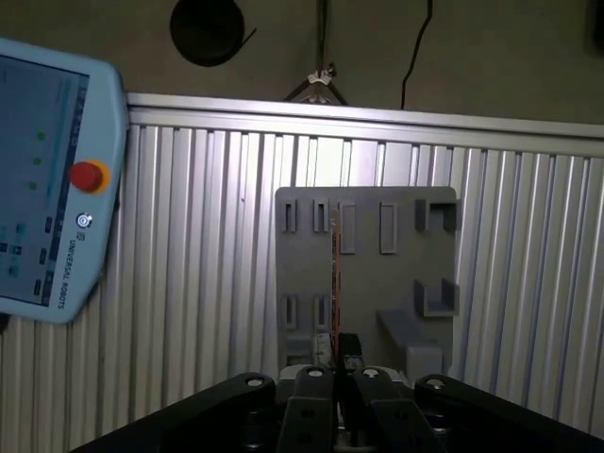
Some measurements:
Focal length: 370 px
**Estimate how far from the lens pixel column 83, row 25 is.**
The distance between the camera and pixel column 83, row 25 comes out to 47.8 inches.

**What is the depth value of pixel column 118, row 266?**
Seen from the camera, pixel column 118, row 266 lies at a depth of 17.3 inches.

**Would pixel column 113, row 156 be farther from the viewpoint than pixel column 529, row 106? Write 1 for yes and 0 for no.**
0

